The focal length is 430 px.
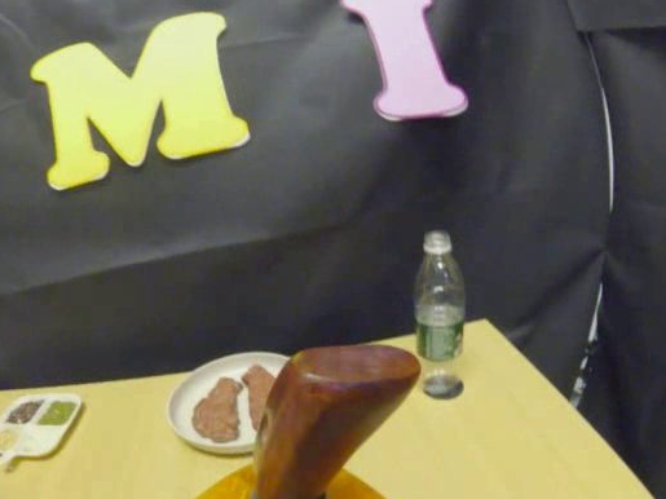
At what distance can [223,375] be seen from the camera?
579 millimetres

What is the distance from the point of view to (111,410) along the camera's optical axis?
0.518 metres

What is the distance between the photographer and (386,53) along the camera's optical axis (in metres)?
0.664

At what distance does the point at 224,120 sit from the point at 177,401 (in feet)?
1.678

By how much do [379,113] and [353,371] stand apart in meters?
0.676

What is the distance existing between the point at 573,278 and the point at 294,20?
82.8 centimetres

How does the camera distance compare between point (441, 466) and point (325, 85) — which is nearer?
point (441, 466)

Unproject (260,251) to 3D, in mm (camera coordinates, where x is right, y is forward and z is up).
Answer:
(-123, 703, -3)

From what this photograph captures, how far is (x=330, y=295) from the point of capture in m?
0.745

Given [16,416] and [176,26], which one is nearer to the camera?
[16,416]

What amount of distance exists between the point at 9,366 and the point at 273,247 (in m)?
0.634

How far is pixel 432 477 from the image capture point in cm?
36.1

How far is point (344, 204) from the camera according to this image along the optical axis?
2.333 ft

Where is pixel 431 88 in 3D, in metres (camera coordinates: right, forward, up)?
(0.183, 0.689, 0.333)

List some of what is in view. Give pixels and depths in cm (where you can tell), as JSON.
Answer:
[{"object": "sectioned sauce dish", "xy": [35, 424], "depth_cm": 45.9}, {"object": "wooden spoon", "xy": [330, 411], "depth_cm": 8.0}, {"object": "water bottle", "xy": [439, 316]}]

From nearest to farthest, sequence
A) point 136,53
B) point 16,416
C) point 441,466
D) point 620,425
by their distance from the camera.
point 441,466, point 16,416, point 136,53, point 620,425

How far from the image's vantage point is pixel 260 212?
2.267 feet

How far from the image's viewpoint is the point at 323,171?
0.692 metres
